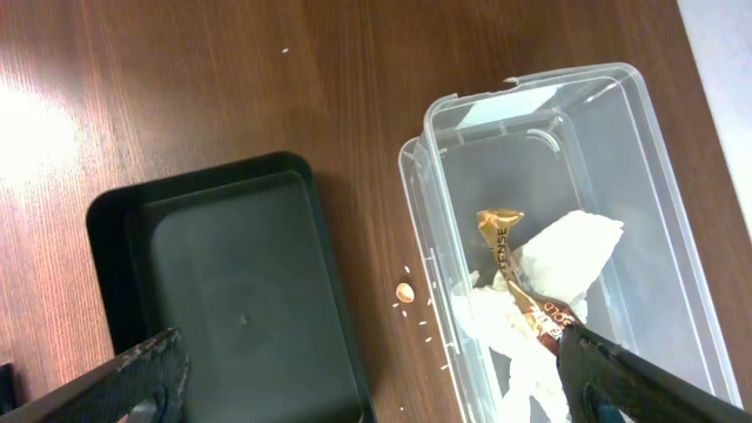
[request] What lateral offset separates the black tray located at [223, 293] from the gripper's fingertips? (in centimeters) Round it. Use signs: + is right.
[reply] -14
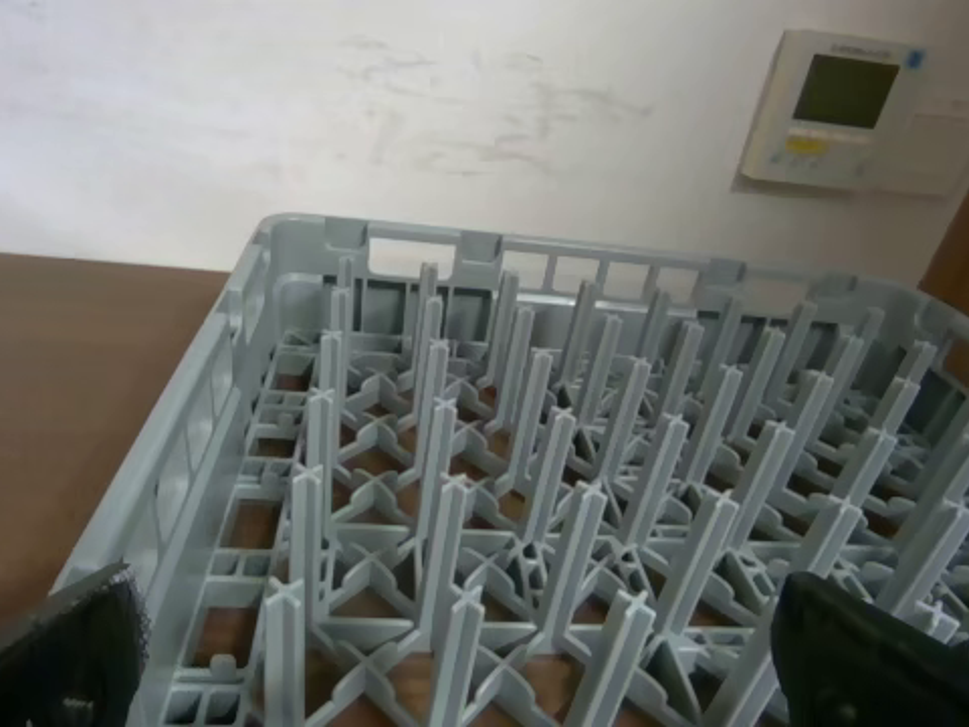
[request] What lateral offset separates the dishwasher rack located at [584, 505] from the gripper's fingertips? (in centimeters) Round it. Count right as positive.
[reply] +5
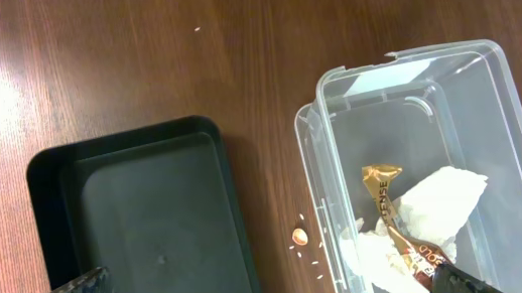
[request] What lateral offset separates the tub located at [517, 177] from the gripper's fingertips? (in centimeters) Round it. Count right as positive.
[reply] +24
